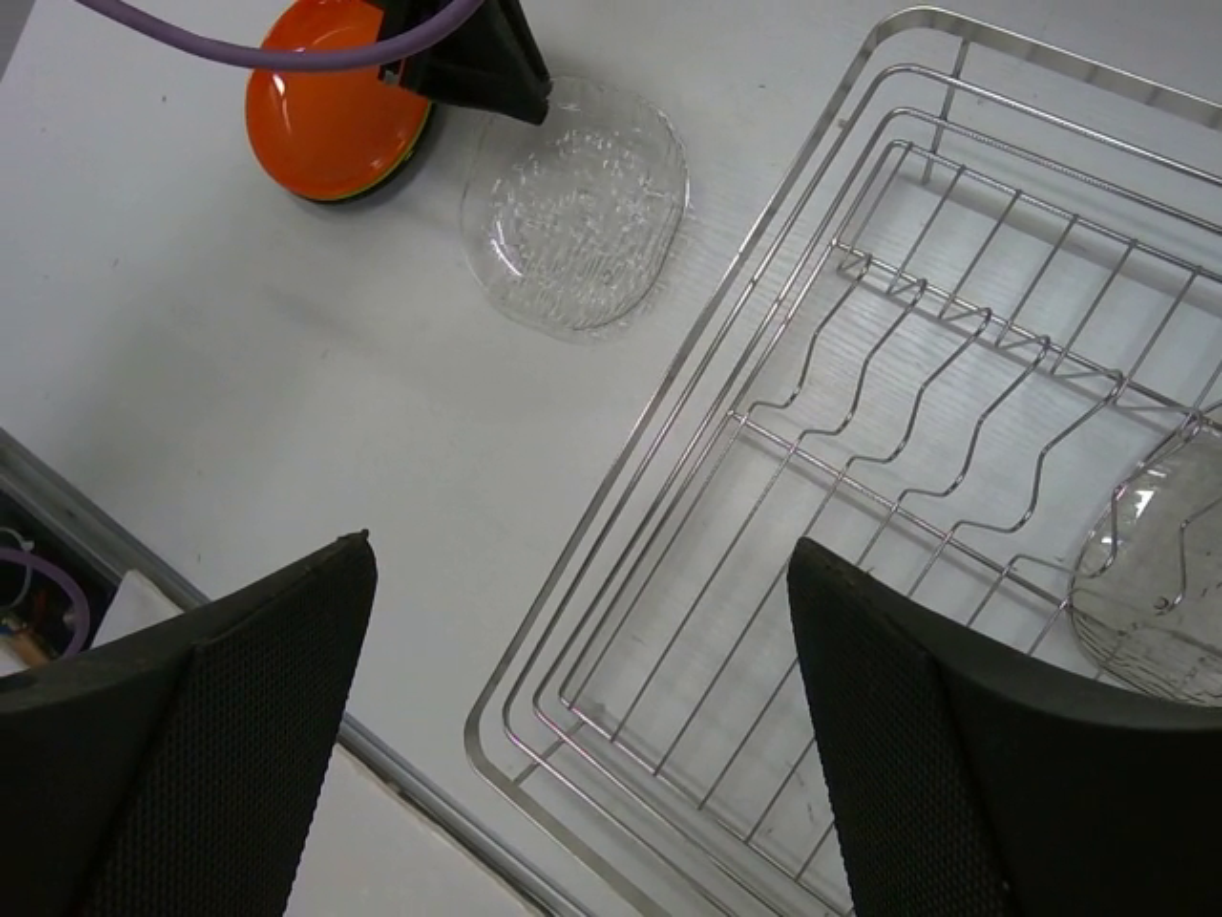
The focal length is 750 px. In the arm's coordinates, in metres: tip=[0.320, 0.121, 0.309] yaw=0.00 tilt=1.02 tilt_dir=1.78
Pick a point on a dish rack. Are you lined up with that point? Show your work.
Dish rack: pixel (961, 325)
Spot straight below the gripper: (764, 549)
Offset right in the picture ≈ 0.108 m
Offset up in the picture ≈ 0.122 m
Picture right, in the arm's axes = (cos(yaw), sin(yaw)) = (cos(0.00), sin(0.00)) = (1.000, 0.000)
Picture up, in the arm's axes = (-sin(yaw), cos(yaw)) = (0.000, 1.000)
Move = offset right * picture right + offset up * picture up = 0.108 * (1.000, 0.000) + 0.122 * (0.000, 1.000) = (0.108, 0.122) m
New position = tip + move = (0.320, 0.121) + (0.108, 0.122) = (0.428, 0.243) m
Length of the move = sqrt(0.108^2 + 0.122^2) = 0.163 m
Lined up (within 0.02 m)? 0.163 >= 0.02, so no
